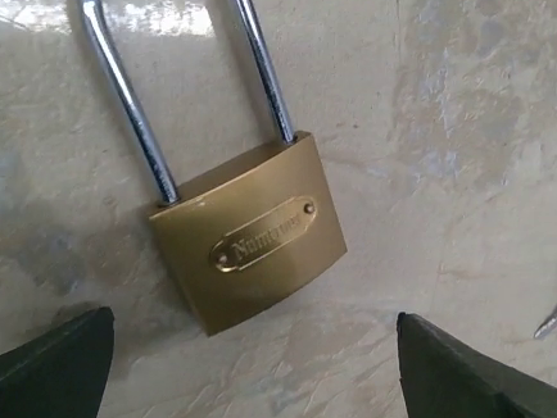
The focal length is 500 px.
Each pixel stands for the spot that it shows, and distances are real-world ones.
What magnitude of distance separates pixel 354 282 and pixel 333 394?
5.0 centimetres

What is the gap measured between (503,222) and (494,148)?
0.038 meters

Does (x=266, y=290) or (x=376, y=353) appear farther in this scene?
(x=376, y=353)

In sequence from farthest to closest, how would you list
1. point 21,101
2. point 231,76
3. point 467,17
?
point 467,17 → point 231,76 → point 21,101

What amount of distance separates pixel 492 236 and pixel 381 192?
7.4cm

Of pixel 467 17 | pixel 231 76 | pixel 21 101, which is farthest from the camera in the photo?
pixel 467 17

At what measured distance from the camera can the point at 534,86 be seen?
22.1cm

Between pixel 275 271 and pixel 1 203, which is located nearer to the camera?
pixel 1 203

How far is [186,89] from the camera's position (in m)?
0.148

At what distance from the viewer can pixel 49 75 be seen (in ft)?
0.427

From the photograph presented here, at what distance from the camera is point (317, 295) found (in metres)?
0.189

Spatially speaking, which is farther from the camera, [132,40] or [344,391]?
[344,391]

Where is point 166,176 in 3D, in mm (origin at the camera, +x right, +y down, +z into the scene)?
(-32, -9, 146)

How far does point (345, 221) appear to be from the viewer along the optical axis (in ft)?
0.616

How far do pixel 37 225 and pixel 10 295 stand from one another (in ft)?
0.070

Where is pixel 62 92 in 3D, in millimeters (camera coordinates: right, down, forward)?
(-57, -30, 132)

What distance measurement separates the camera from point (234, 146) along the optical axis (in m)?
0.159

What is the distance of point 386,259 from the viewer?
20.3cm

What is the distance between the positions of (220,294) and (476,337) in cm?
15.3

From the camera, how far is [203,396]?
0.575 feet

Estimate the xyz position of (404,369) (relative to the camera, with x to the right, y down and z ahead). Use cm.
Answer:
(3.5, 4.5, 13.7)

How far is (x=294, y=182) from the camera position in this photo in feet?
0.512

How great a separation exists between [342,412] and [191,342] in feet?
0.273
